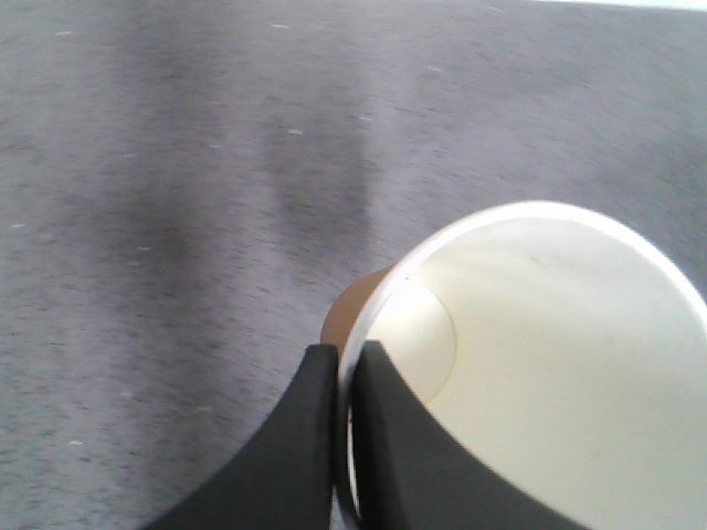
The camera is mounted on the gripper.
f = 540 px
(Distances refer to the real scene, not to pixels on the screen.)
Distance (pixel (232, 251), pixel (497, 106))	9 inches.
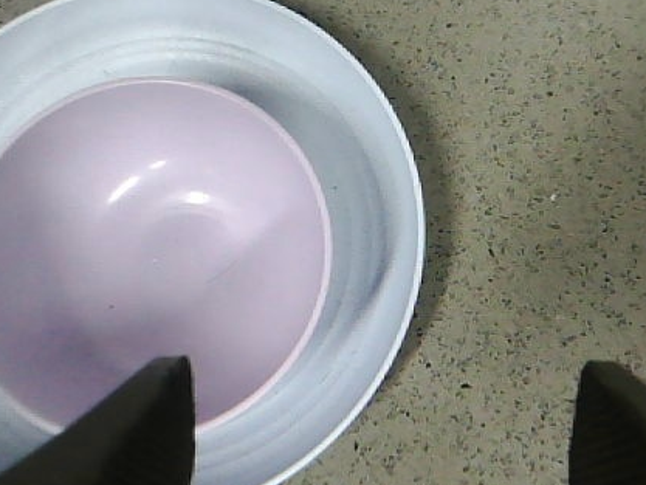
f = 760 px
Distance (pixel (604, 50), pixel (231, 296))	8 inches.
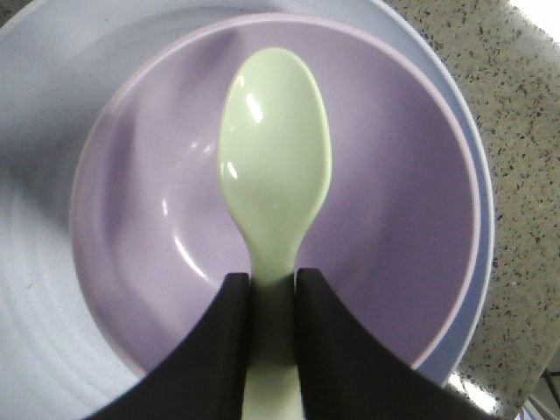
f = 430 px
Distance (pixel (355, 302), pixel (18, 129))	6 inches.
